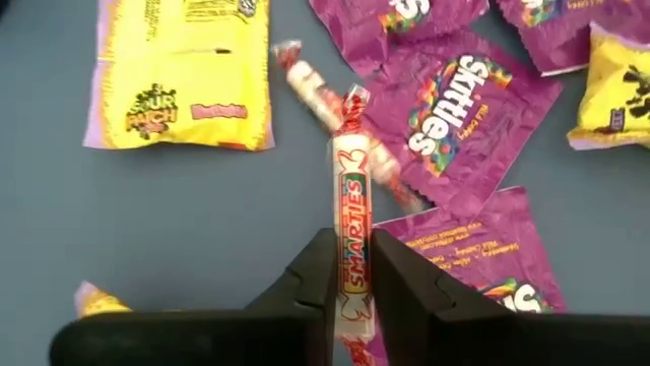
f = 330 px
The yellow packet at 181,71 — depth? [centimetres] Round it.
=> Looking through the camera, the yellow packet at 181,71 is about 14 centimetres away.
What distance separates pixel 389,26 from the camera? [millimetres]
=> The range from the camera to pixel 389,26 is 148 millimetres.
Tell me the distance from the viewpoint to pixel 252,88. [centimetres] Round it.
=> In this image, the depth of pixel 252,88 is roughly 14 centimetres.
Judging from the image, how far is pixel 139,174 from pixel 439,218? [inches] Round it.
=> A string stretched from pixel 139,174 to pixel 439,218 would measure 5 inches.
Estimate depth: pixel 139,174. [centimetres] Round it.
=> Looking through the camera, pixel 139,174 is about 14 centimetres away.
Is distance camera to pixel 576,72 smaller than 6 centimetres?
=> no
